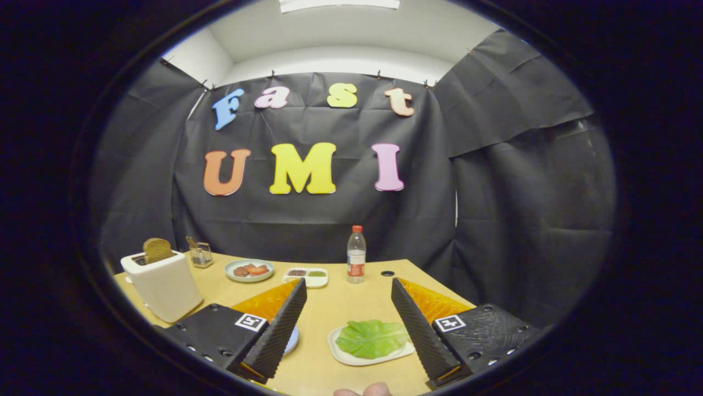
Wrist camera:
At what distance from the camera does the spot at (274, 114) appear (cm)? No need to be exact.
Relative to the camera, the spot at (274, 114) sits at a depth of 88 centimetres.
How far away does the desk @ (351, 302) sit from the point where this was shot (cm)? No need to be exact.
Seen from the camera, the desk @ (351, 302) lies at a depth of 41 centimetres.
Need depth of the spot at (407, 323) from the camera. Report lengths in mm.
Along the camera's viewing axis, the spot at (407, 323) is 90 millimetres out.
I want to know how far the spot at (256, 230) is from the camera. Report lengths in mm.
From the viewpoint of this photo, the spot at (256, 230) is 824 millimetres away.
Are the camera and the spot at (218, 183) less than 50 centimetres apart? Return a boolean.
False
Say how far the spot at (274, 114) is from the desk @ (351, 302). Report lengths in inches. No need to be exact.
A string stretched from the spot at (274, 114) to the desk @ (351, 302) would measure 46 inches.
